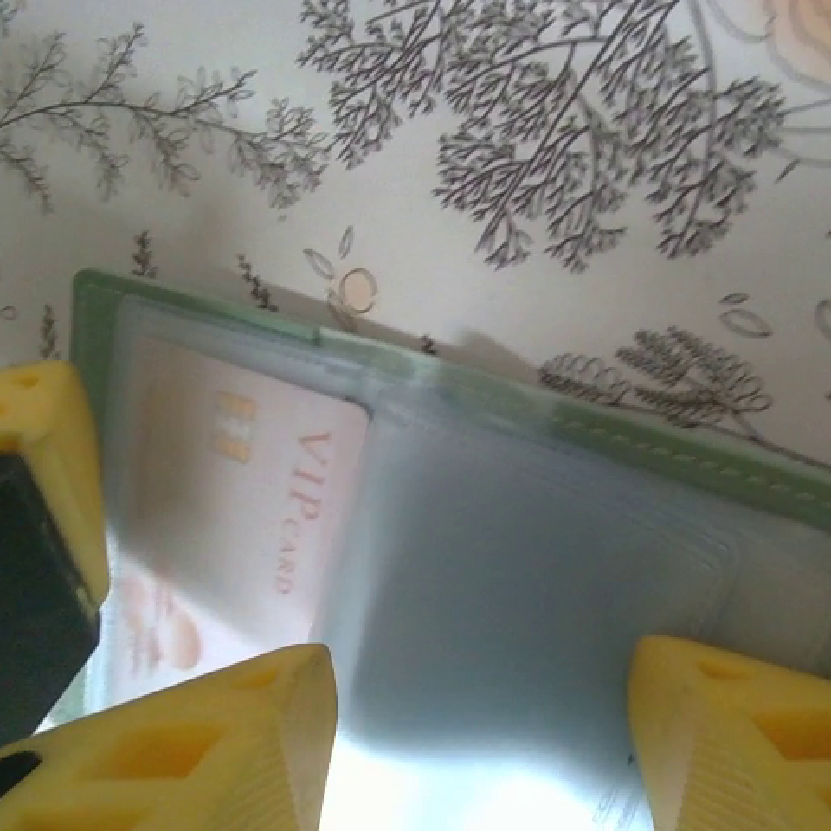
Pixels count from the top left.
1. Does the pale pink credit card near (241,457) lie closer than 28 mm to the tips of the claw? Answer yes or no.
no
